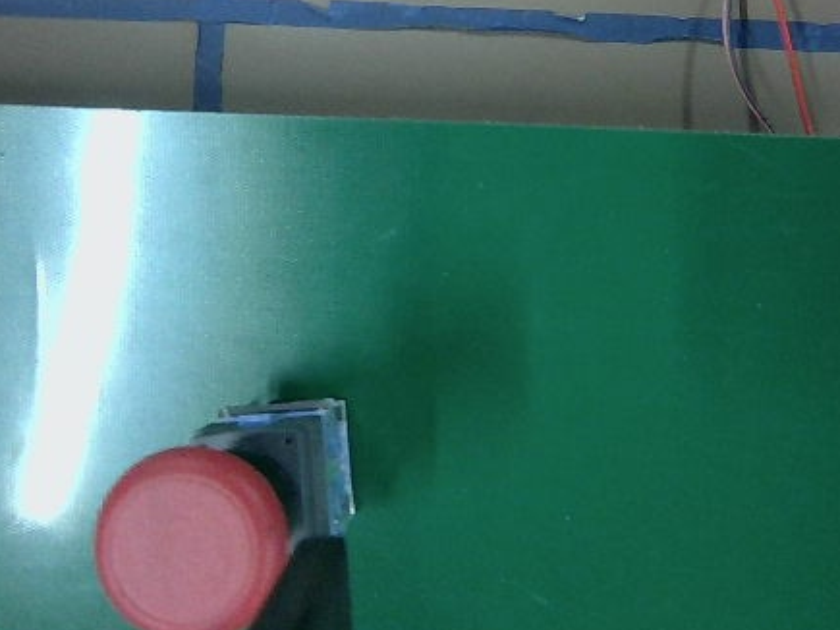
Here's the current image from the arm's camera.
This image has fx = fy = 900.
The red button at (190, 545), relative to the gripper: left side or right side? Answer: For the red button at (190, 545), it's left.
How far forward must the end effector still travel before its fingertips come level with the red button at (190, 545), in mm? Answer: Close to 35 millimeters.
